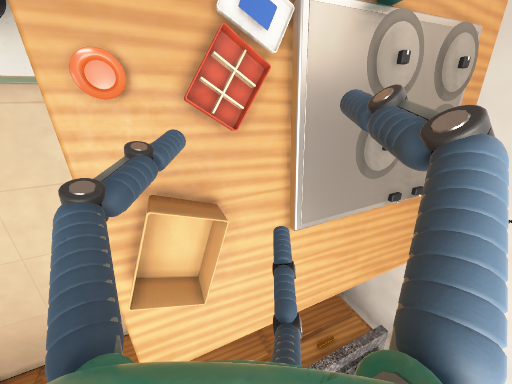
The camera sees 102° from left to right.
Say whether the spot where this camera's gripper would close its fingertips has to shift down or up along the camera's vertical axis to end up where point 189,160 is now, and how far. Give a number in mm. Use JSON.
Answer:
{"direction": "up", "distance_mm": 78}

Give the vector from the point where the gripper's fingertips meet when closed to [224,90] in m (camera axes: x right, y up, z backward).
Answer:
(-0.099, 0.272, -0.435)

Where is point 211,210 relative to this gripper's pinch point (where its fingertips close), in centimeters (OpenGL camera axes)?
(-14.8, -7.8, -48.9)

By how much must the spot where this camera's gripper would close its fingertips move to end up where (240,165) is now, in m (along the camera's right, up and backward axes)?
(-0.063, 0.072, -0.561)

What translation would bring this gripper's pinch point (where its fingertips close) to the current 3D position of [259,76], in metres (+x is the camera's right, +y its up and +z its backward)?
(0.002, 0.342, -0.489)

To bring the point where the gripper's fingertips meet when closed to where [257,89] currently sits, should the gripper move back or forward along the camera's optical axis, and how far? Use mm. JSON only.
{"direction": "forward", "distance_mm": 466}

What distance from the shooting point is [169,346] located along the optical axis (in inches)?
33.25

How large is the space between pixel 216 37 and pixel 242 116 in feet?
0.68

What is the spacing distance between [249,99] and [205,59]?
0.542 feet

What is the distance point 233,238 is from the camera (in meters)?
0.81

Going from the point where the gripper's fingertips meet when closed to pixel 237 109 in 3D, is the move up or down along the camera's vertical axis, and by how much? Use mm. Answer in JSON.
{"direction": "up", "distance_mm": 240}

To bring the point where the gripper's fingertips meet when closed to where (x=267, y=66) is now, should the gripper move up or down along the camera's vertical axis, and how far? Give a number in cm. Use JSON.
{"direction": "up", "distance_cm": 35.8}

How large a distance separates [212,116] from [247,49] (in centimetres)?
21.6

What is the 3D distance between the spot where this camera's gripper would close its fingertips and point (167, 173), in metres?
0.55

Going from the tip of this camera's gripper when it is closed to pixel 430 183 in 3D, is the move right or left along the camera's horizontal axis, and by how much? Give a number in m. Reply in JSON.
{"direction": "right", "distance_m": 0.038}

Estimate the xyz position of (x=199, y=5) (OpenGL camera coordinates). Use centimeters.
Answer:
(-14.7, 48.6, -54.4)

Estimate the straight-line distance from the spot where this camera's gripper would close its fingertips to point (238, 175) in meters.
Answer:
0.57

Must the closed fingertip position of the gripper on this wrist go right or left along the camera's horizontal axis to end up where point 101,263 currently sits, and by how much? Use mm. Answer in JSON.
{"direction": "left", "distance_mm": 58}

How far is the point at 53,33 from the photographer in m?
0.46

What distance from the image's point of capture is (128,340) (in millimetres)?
1684
